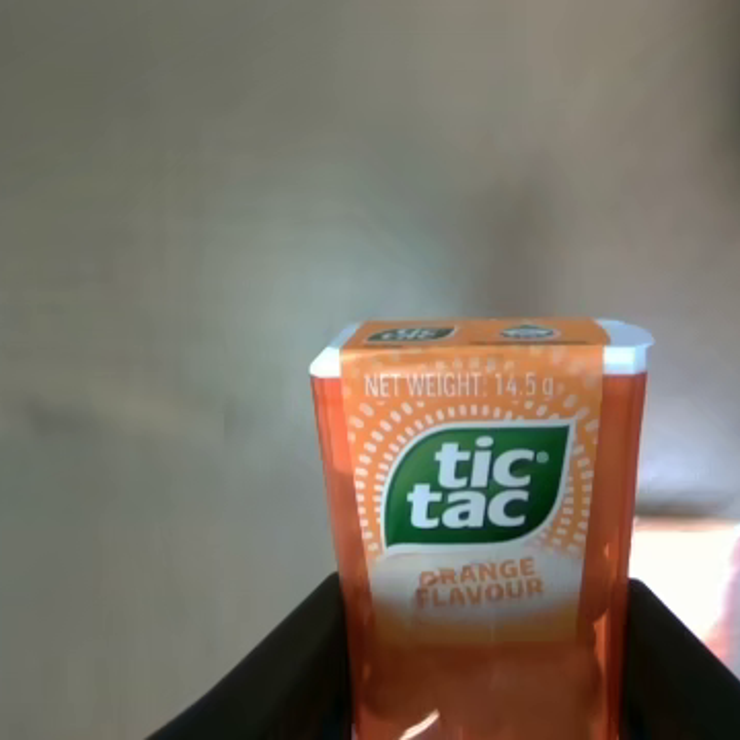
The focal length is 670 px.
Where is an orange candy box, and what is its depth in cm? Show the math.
Location: (488, 545)
Opposite edges: (334, 529), (630, 529)
Apparent size = 630 - 334 = 296 px
Physical size ≈ 3.4 cm
Depth = focal length * physical size / apparent size = 670 * 3.4 / 296 = 7.7 cm
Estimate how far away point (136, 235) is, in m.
0.197
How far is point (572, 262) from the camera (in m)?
0.196
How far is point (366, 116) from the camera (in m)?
0.192
